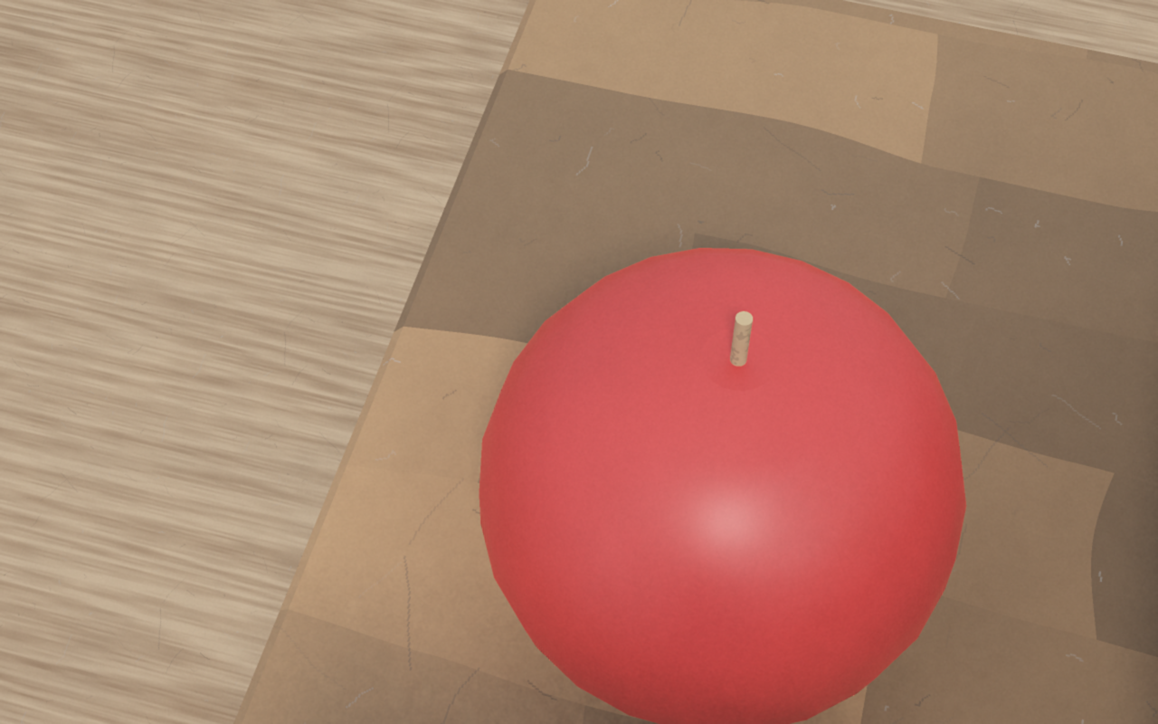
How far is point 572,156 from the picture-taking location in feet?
1.319

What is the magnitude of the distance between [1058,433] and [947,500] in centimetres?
8.0

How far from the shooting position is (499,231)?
1.279ft

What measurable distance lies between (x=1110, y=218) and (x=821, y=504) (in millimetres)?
149

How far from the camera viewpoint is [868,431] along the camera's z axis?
282 millimetres

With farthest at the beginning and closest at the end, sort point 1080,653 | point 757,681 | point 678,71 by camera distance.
point 678,71
point 1080,653
point 757,681

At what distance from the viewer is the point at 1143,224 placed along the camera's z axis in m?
0.393

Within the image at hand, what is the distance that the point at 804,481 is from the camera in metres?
0.276

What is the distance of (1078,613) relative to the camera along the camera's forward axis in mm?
341

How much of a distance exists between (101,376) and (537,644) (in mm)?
960

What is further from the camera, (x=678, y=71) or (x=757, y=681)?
(x=678, y=71)

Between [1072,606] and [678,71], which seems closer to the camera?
[1072,606]

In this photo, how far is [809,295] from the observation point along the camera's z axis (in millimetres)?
294

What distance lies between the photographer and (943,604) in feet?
1.121

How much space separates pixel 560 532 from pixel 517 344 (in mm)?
95

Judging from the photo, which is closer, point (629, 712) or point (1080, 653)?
point (629, 712)

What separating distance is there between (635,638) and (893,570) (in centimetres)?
4.0

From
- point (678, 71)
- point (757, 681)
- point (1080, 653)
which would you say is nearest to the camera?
point (757, 681)

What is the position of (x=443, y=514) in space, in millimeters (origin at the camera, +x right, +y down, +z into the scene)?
(-25, 28, 351)

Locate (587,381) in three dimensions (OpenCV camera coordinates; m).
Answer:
(0.001, 0.003, 0.287)

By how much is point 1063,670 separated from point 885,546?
7.2 centimetres

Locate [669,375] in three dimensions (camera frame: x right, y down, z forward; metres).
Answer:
(0.013, 0.002, 0.282)

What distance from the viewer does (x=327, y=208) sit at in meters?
1.301
